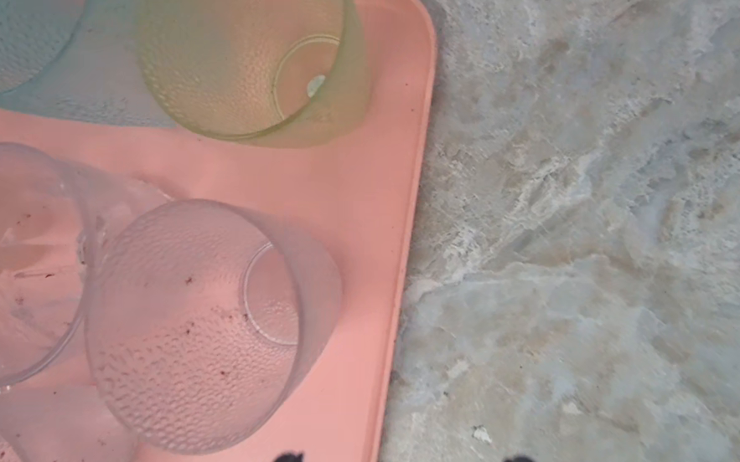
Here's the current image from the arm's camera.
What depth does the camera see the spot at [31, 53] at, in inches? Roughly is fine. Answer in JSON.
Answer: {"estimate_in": 7}
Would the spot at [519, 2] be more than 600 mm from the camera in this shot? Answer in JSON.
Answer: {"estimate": false}
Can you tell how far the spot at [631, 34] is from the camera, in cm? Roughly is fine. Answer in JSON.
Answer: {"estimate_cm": 26}
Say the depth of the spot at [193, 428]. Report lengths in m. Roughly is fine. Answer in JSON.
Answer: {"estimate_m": 0.19}
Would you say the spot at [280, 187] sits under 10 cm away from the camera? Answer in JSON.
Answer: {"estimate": false}
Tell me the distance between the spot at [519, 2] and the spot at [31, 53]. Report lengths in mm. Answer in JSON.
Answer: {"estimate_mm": 207}
